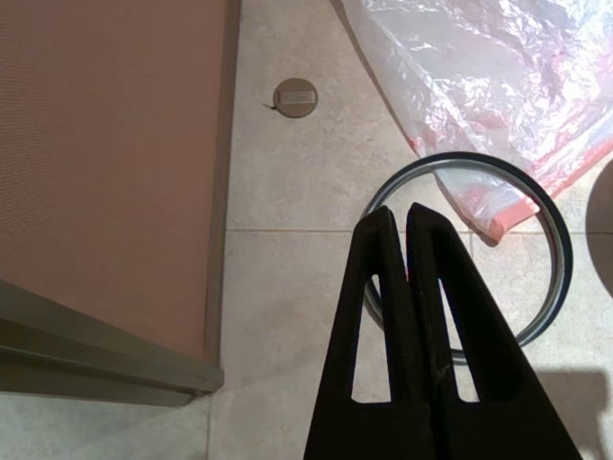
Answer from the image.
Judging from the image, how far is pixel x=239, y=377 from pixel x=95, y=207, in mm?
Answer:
395 mm or so.
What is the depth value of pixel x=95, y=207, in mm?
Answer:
It's about 341 mm away.
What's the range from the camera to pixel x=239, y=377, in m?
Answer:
That's 0.687 m.
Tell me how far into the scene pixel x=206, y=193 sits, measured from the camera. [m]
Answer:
Around 0.646 m.
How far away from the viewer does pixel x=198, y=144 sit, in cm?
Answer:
Approximately 60.2 cm.
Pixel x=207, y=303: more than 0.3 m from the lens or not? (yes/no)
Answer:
yes
